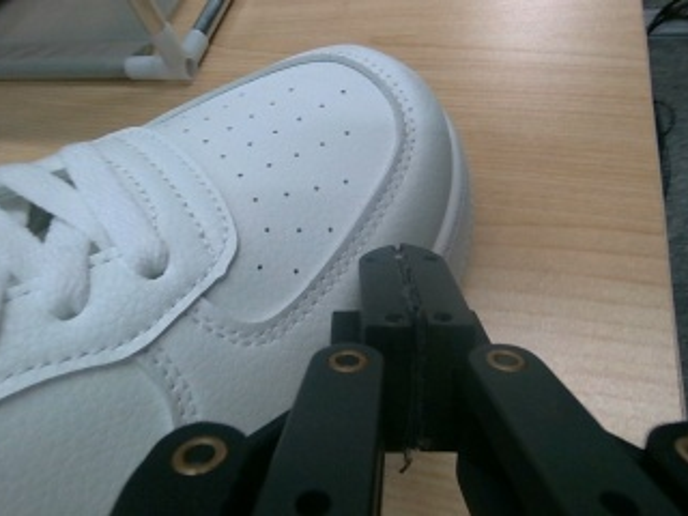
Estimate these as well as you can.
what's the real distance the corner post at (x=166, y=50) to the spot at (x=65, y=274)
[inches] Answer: The distance is about 5.7 in.
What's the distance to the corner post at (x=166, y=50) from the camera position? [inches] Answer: I'd say 8.6 in.
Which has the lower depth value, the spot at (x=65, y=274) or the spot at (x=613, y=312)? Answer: Should be the spot at (x=65, y=274).
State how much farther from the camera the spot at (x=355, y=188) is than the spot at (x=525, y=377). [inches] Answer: Depth difference is 2.4 in.
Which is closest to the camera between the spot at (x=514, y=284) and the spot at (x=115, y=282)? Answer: The spot at (x=115, y=282) is nearer.
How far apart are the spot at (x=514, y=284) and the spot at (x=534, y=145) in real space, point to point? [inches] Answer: My estimate is 2.3 in.
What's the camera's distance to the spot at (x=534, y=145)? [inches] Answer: Estimated at 6.8 in.
